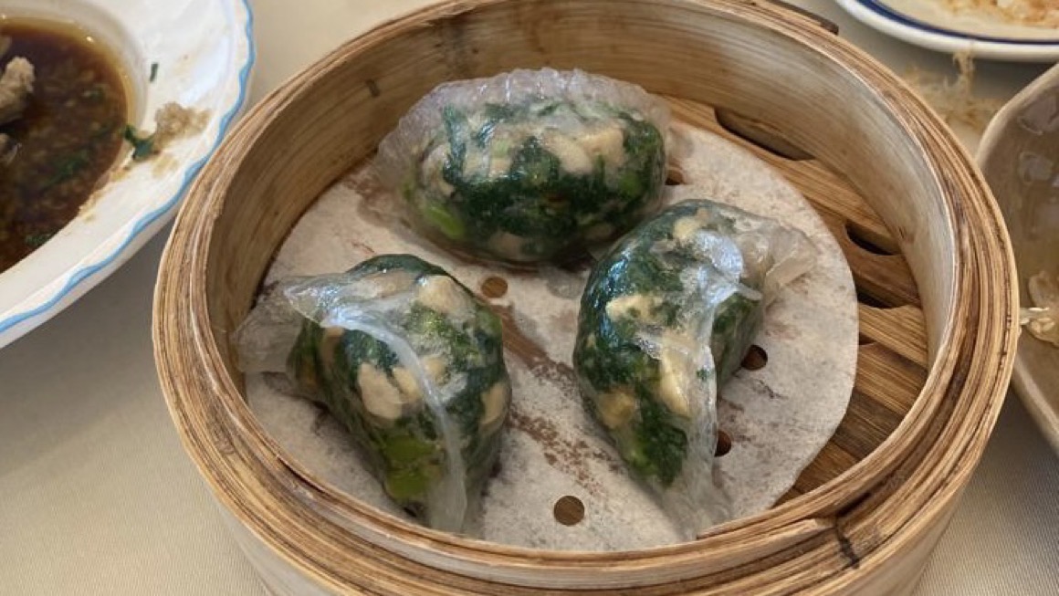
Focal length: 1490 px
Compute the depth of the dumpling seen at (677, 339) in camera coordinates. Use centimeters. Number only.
25.8
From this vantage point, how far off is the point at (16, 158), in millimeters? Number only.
339
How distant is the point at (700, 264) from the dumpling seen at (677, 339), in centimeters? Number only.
1.8
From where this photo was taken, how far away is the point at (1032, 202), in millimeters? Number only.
297
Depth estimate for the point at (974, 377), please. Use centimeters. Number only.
24.0
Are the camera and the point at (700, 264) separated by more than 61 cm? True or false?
False.
